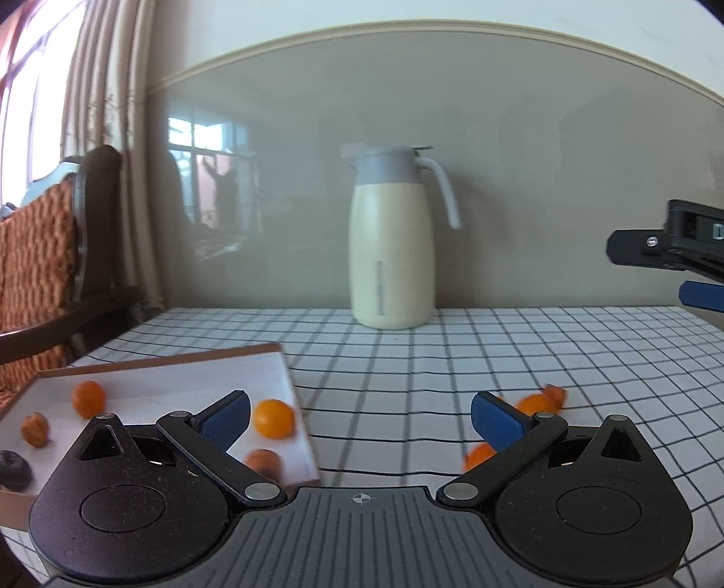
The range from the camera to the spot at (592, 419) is 25.4 centimetres.
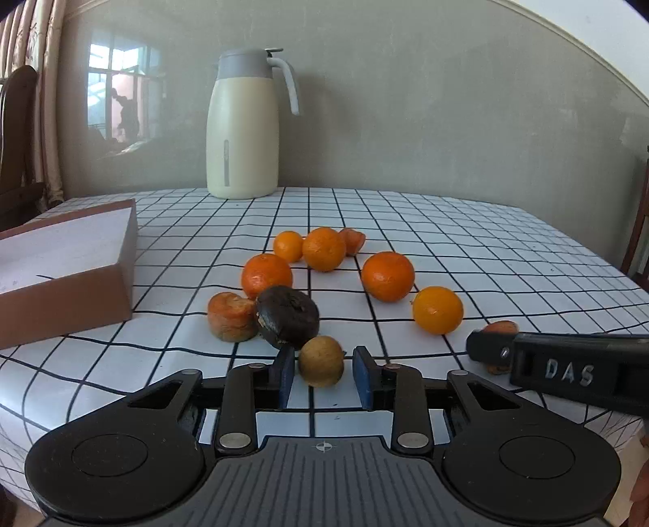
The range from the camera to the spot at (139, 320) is 19.6 centimetres.
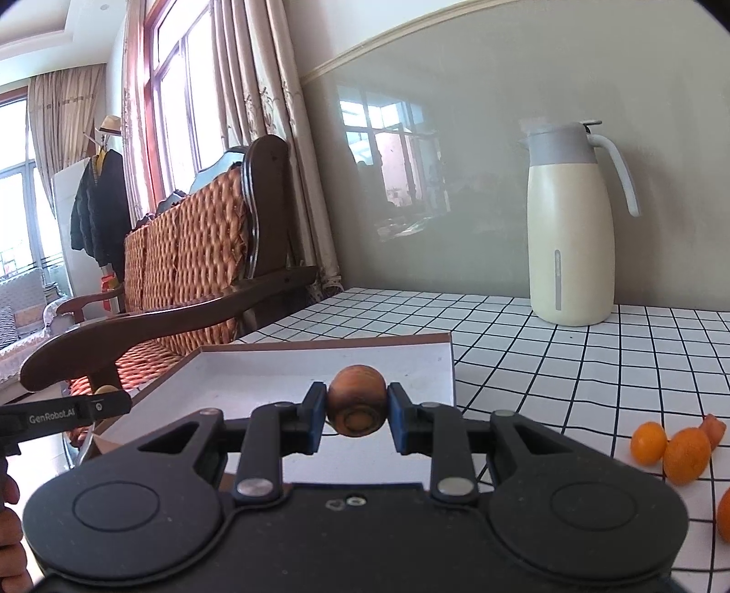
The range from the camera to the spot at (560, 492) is 5.0 centimetres.
